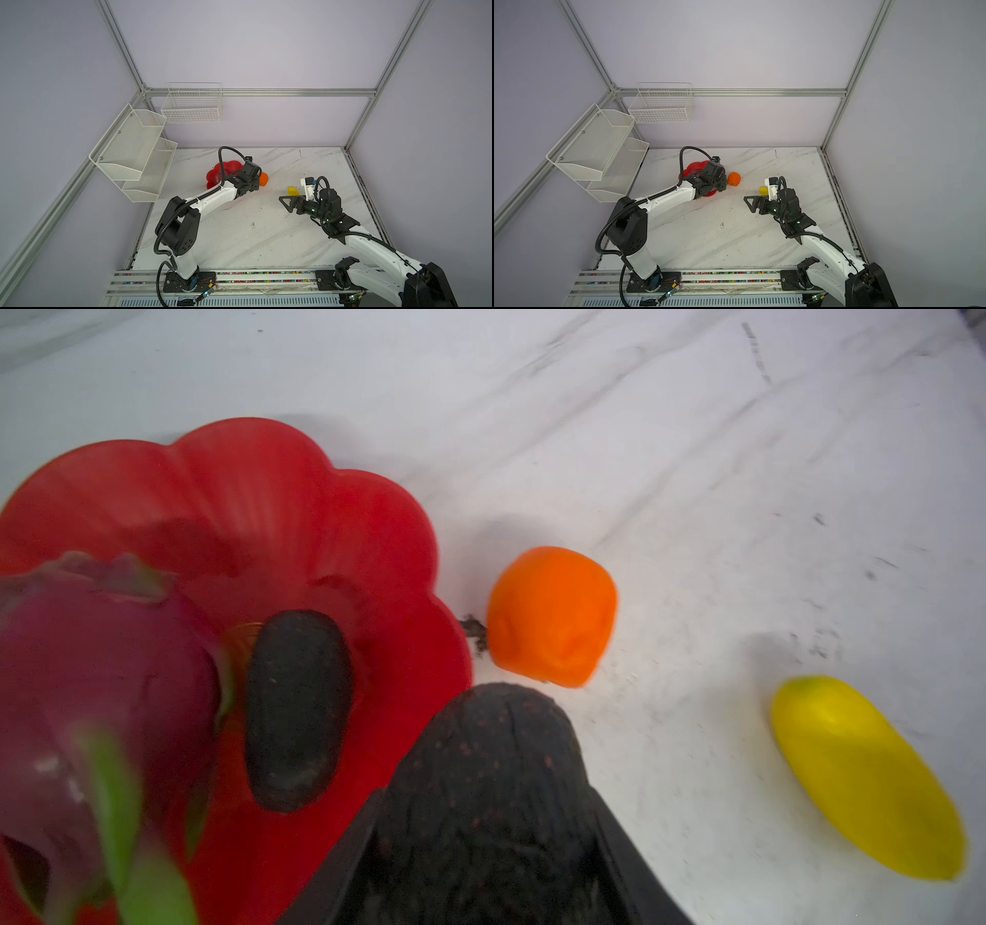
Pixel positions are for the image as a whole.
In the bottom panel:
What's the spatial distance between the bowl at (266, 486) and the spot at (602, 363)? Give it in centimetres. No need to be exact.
Estimated: 29 cm.

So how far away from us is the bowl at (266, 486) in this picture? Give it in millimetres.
Estimated at 205 mm.

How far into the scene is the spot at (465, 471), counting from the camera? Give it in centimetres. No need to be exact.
26 cm, roughly.

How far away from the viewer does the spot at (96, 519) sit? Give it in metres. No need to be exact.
0.19 m from the camera.

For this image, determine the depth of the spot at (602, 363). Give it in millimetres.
Estimated at 306 mm.

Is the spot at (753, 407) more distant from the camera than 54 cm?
Nope.

